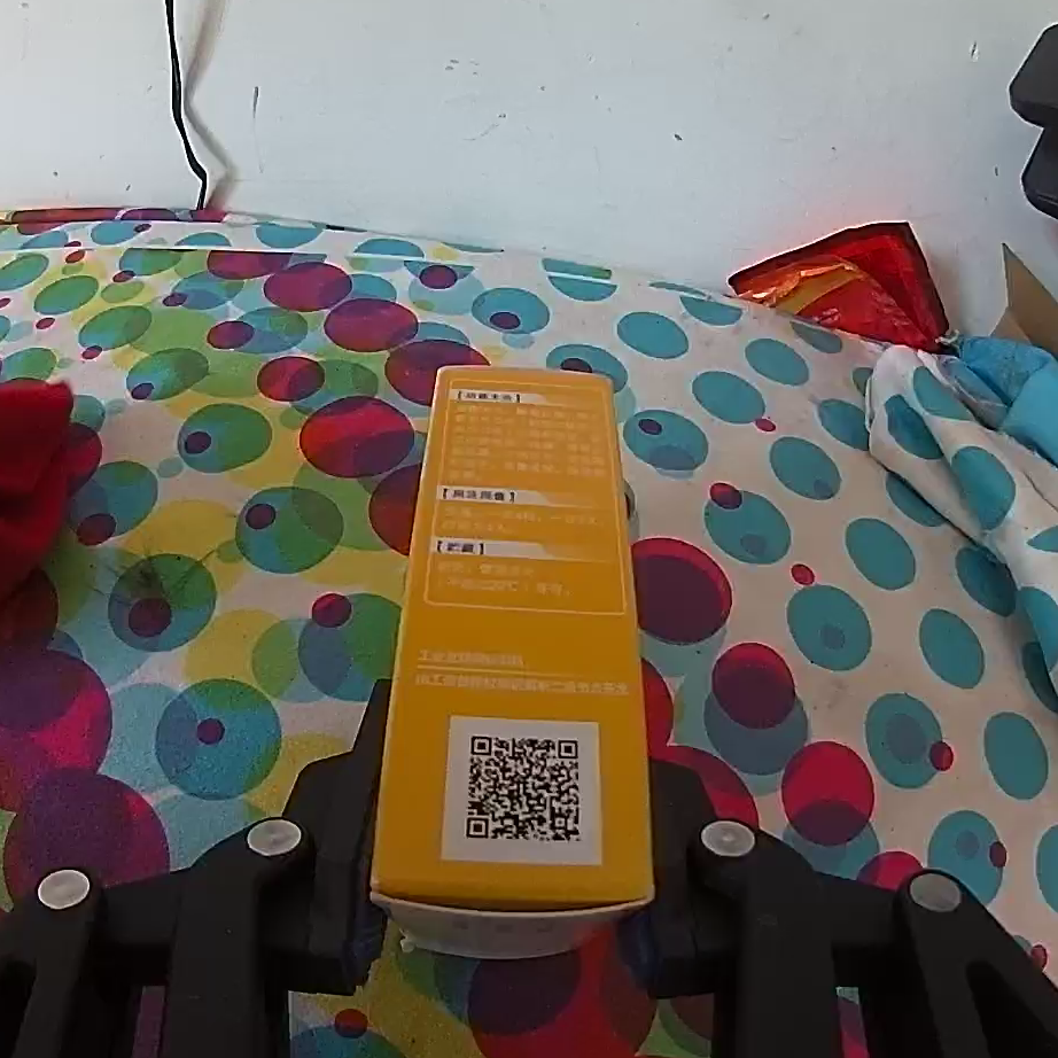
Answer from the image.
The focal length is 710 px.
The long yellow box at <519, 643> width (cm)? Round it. roughly 3 centimetres
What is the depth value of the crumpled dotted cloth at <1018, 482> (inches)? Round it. Roughly 6 inches.
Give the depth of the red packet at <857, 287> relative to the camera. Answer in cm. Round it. Looks like 22 centimetres.
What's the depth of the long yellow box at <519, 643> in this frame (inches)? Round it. 3 inches.
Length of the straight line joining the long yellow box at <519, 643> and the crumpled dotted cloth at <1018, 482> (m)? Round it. About 0.16 metres.
